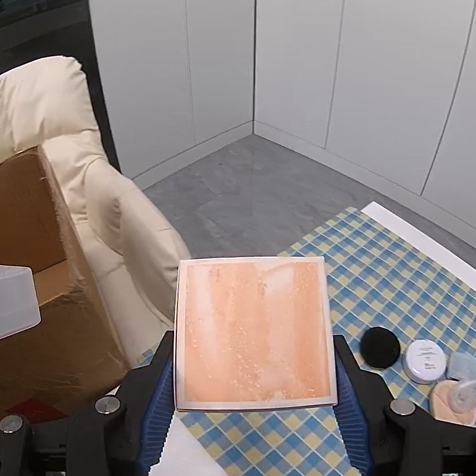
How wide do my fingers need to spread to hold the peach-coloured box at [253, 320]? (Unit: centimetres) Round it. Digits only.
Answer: 5
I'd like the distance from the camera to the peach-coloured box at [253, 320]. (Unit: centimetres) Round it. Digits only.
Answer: 10
